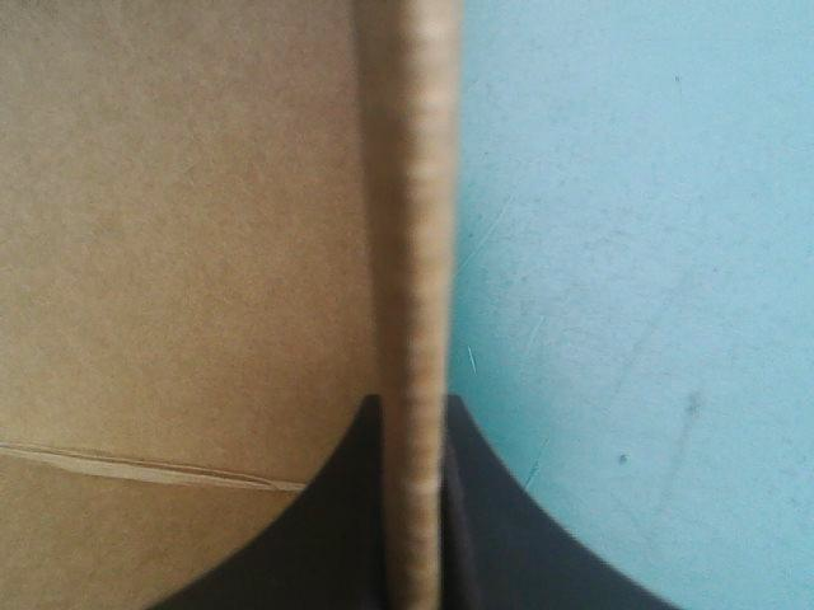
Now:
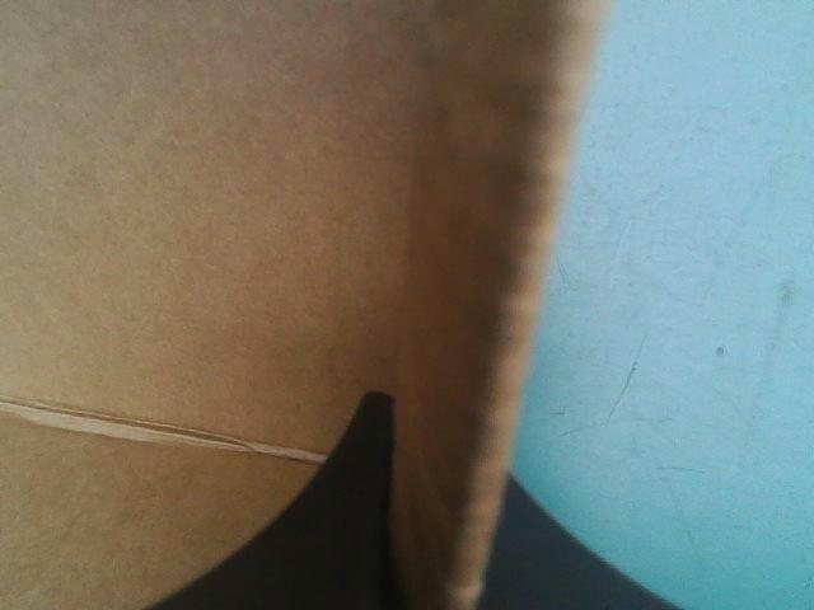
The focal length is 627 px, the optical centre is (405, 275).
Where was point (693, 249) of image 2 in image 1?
[602, 351]
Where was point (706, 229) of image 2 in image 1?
[616, 331]
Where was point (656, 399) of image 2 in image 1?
[555, 504]
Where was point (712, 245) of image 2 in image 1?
[621, 349]
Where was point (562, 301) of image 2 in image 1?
[468, 391]
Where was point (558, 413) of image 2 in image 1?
hidden
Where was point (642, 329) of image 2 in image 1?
[546, 428]
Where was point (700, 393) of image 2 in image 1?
[599, 501]
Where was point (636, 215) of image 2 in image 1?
[548, 311]
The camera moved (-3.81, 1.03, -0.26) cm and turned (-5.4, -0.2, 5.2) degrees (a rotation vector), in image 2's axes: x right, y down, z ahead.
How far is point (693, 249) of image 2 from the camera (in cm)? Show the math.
Match in image 1: (602, 351)
Lens distortion: small
Corrected for the turn = (602, 351) rotated by (5.4, 0.2, -5.2) degrees = (607, 274)
Parallax in x = 607 − 693 = -86 px
Pixels from centre = 607 − 405 = 202 px
Depth = (focal length × move right − pixels from centre × move ahead) ÷ parallax = (627 × (-3.81) − 202 × (-0.26)) ÷ (-86) = (-2388.87 − (-52.52)) ÷ (-86) = -2336.35 ÷ (-86) = 27.2 cm
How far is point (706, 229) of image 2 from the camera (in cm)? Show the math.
Match in image 1: (616, 331)
Lens distortion: small
Corrected for the turn = (616, 331) rotated by (5.4, 0.2, -5.2) degrees = (619, 252)
Parallax in x = 619 − 706 = -87 px
Pixels from centre = 619 − 405 = 214 px
Depth = (focal length × move right − pixels from centre × move ahead) ÷ parallax = (627 × (-3.81) − 214 × (-0.26)) ÷ (-87) = (-2388.87 − (-55.64)) ÷ (-87) = -2333.23 ÷ (-87) = 26.8 cm
